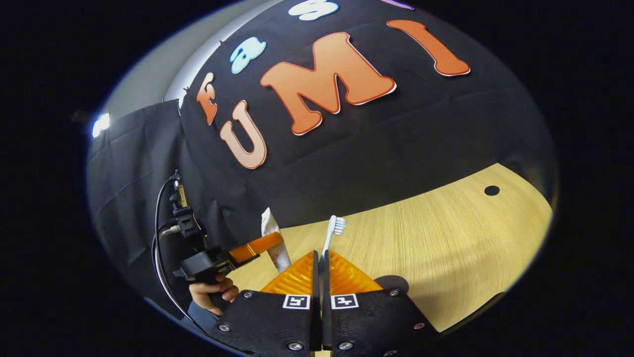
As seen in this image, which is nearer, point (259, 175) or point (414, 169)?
point (414, 169)

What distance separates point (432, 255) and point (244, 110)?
0.795 m

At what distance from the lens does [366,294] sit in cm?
6.4

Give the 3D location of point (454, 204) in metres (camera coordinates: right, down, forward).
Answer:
(0.371, 0.068, 0.316)

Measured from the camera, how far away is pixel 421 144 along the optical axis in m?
0.381

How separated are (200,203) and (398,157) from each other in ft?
3.418

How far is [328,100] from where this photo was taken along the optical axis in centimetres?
40.6

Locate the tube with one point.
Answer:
(280, 257)

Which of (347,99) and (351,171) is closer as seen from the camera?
(347,99)

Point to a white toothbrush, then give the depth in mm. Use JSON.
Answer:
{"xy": [332, 226], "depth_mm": 153}

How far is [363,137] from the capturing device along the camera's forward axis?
44.0cm

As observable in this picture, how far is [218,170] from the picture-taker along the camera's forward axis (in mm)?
774

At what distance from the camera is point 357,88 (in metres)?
0.356

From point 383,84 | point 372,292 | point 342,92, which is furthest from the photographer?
point 342,92

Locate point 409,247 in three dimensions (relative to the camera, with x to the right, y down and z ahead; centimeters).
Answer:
(20.1, 16.4, 28.9)

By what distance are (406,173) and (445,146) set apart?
166mm

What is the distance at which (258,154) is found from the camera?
0.630 meters

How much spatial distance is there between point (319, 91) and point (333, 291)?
0.499 meters

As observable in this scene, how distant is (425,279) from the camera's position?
181mm

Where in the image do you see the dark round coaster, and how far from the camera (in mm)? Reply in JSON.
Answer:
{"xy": [391, 282], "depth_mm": 218}
